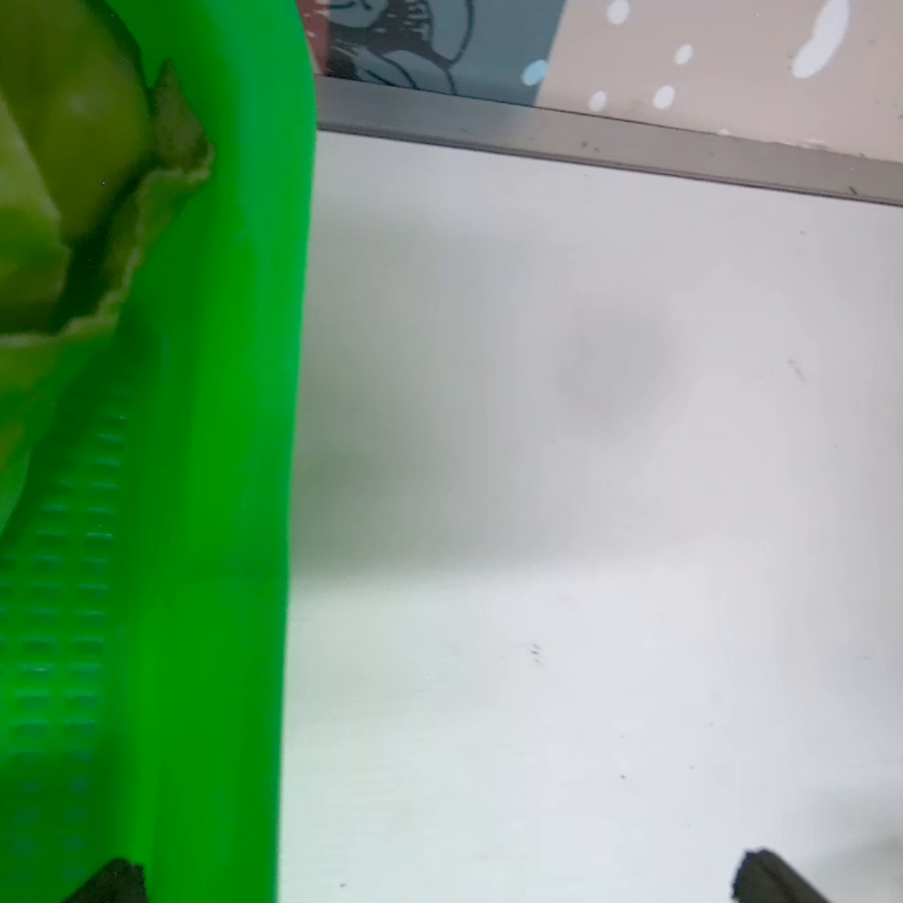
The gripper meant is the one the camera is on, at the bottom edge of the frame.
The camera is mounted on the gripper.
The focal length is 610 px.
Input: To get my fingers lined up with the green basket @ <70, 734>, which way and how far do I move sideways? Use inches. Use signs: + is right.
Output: -4
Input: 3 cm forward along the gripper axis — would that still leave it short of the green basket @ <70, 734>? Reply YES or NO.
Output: YES
